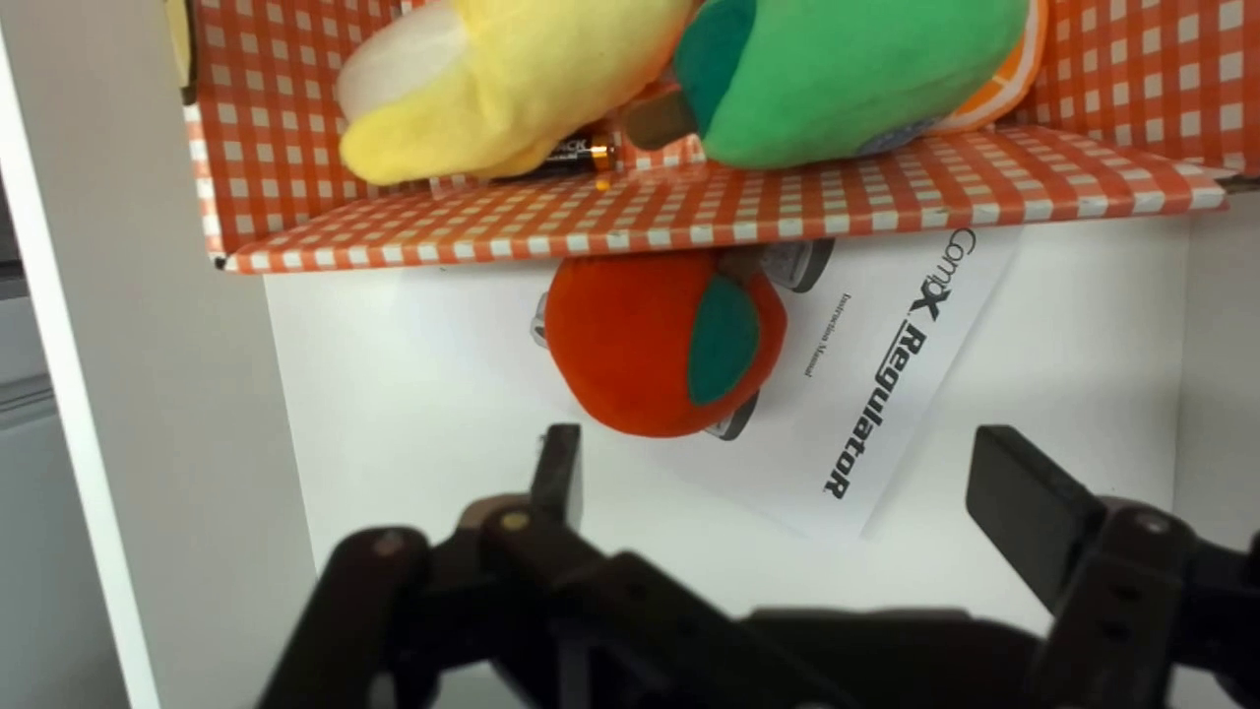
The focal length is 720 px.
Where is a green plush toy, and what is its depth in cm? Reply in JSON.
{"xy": [820, 80], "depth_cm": 16.1}
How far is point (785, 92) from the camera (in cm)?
16.4
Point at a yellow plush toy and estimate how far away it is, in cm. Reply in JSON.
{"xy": [483, 77], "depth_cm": 21.2}
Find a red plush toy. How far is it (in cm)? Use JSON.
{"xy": [666, 321], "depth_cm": 21.2}
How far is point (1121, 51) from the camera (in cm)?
18.6
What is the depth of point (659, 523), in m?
0.314
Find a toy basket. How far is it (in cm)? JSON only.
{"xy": [1122, 139], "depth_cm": 19.0}
